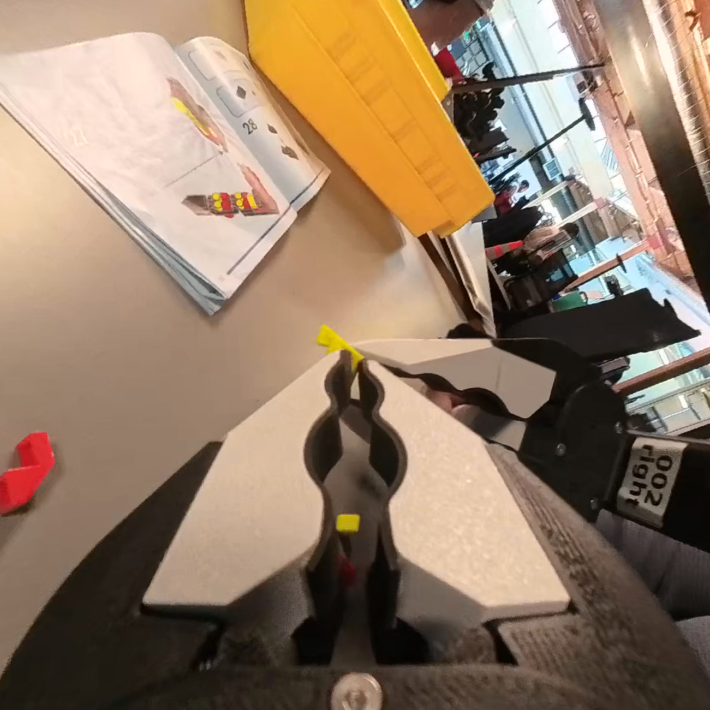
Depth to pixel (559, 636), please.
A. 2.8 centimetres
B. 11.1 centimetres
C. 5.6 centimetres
C

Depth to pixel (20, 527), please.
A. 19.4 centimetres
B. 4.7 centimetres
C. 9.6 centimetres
C

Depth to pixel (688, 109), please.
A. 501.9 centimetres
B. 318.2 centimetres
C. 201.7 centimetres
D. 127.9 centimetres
A

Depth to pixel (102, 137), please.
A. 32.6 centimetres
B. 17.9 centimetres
B

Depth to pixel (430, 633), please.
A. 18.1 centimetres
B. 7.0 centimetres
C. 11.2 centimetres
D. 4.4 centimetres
B

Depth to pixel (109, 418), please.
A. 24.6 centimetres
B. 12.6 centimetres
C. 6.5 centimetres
B

